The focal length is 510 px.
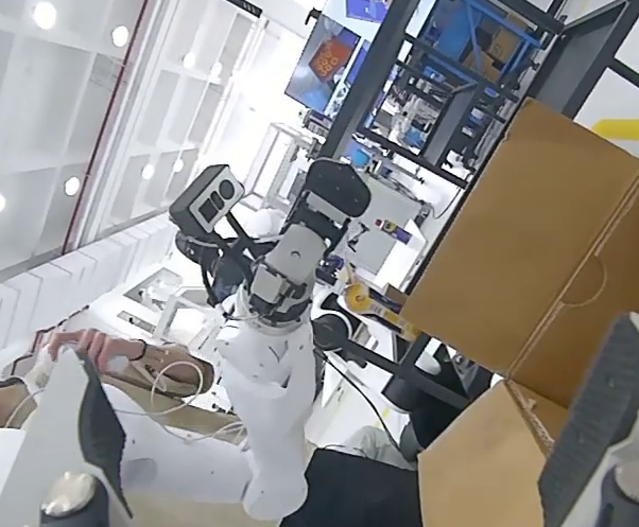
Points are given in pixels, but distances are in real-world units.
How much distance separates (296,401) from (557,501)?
55.2 centimetres

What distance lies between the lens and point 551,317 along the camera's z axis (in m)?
0.480

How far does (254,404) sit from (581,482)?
1.834 feet

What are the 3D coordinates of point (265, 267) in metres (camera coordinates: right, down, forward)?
(-0.046, 0.006, 0.454)

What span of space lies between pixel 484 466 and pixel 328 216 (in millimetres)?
244

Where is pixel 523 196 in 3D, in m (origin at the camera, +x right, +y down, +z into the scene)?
(0.193, -0.062, 0.473)

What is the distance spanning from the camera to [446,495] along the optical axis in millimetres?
414

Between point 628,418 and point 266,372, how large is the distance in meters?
0.535

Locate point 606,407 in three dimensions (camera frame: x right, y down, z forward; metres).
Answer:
(0.048, 0.025, 0.081)

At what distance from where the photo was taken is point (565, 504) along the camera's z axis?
3.21 inches

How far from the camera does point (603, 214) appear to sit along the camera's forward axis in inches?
17.80

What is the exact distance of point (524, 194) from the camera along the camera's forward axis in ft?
1.551

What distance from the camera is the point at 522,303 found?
0.490 m

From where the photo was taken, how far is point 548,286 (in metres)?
0.479

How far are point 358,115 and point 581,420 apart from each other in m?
0.890

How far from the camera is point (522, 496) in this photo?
334 millimetres

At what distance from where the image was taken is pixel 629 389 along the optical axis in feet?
0.250
